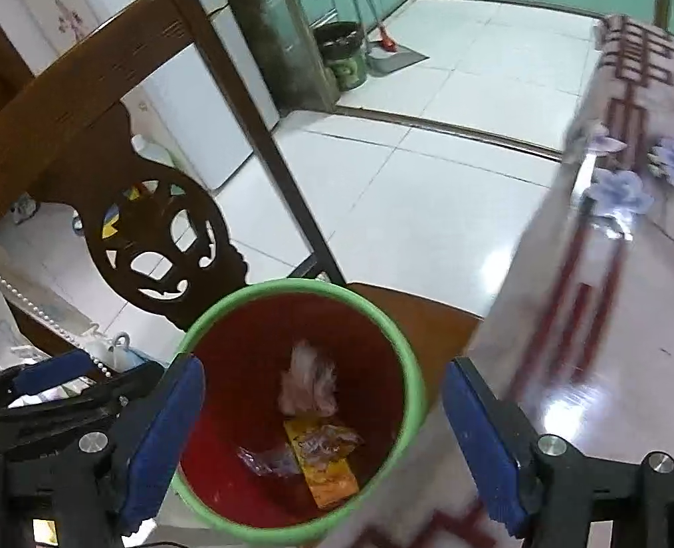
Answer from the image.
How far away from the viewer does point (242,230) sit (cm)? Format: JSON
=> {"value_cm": 143.6}
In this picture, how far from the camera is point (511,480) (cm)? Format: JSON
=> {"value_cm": 6.7}
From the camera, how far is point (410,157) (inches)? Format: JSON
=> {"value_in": 55.4}
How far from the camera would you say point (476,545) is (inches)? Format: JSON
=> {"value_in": 6.9}
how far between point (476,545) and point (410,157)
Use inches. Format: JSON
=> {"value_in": 53.8}
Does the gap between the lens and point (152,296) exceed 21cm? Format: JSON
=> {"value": true}
